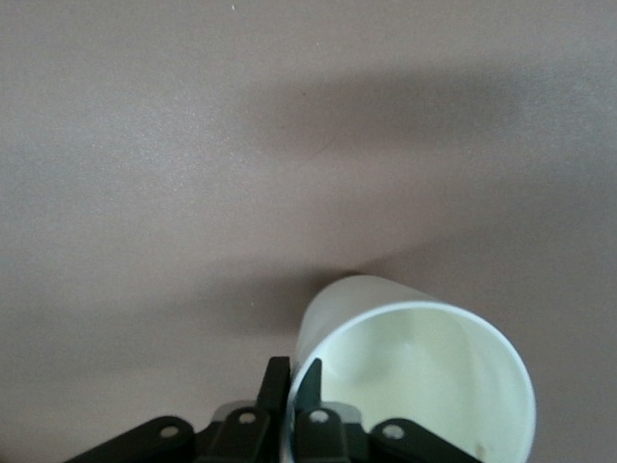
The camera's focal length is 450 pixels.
Distance from the surface at 546,113 to the surface at 344,460?
=> 18 cm
State how much farther from the camera the surface at 29,370 is than the surface at 217,87.
=> 3 cm
Find the depth of the surface at 563,43.
=> 19 cm
Which is closer: the surface at 80,268, the surface at 344,460?
=> the surface at 344,460
Depth of the surface at 546,113 from the viewer?
=> 20 cm
Could you tell me how far apart the surface at 563,43 and the surface at 29,370 really are?
=> 30 cm
